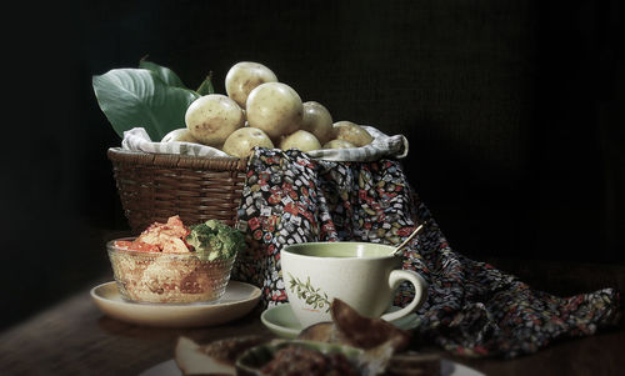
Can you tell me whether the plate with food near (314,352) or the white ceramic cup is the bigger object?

The plate with food

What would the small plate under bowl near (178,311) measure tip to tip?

14 cm

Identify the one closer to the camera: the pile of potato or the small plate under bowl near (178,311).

The small plate under bowl

